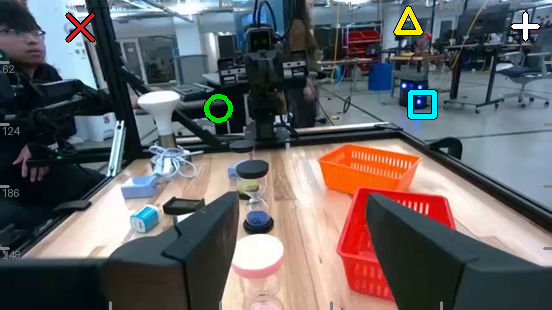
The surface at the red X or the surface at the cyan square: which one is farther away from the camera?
the surface at the cyan square

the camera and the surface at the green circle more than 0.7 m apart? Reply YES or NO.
YES

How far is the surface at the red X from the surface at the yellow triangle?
about 4.37 m

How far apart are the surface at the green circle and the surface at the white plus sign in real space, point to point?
about 5.03 m

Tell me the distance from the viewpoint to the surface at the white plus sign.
about 4.01 m

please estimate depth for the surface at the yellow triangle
about 4.33 m

